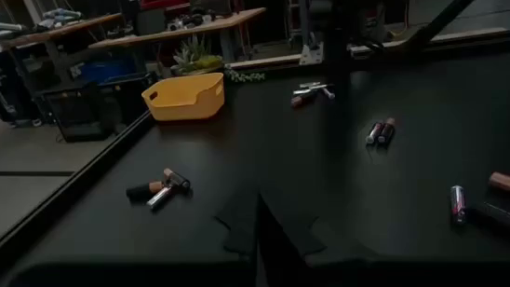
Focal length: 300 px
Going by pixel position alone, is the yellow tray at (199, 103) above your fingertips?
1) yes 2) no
1
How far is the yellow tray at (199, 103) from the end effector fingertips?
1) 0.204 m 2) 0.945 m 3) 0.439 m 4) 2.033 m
3
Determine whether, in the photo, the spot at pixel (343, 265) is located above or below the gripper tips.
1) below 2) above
1
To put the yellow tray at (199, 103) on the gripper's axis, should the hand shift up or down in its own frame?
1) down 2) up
1
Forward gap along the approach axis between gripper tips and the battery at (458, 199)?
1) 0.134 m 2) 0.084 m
1
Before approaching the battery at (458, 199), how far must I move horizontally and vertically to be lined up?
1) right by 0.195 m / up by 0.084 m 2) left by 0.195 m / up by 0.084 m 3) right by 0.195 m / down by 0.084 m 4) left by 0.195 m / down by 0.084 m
3
